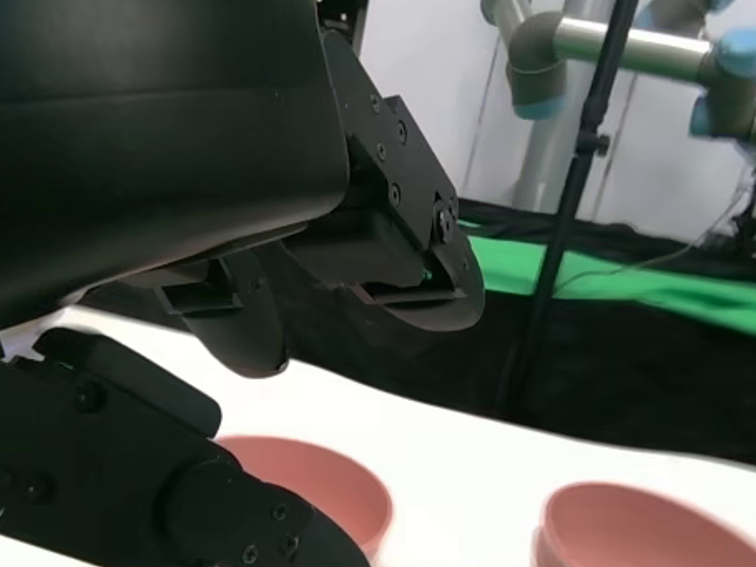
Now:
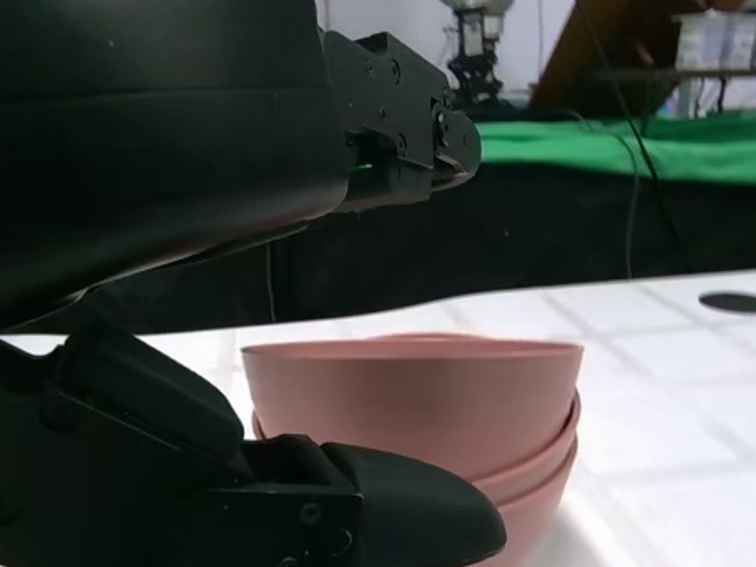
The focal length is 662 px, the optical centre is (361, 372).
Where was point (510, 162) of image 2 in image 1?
out of view
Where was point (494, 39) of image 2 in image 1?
out of view
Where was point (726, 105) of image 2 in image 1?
out of view
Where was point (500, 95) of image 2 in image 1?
out of view
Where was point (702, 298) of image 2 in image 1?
out of view
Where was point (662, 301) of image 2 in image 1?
out of view
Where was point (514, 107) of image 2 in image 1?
out of view
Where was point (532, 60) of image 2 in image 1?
out of view
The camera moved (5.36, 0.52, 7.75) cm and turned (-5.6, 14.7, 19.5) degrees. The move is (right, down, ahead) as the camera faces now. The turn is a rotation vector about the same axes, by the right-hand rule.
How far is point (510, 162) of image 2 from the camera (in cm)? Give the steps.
In image 1: out of view, so can't triangulate
Depth by eye ≈ 80.3 cm
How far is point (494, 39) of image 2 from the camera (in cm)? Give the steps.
In image 1: out of view, so can't triangulate
Depth by eye ≈ 122.6 cm
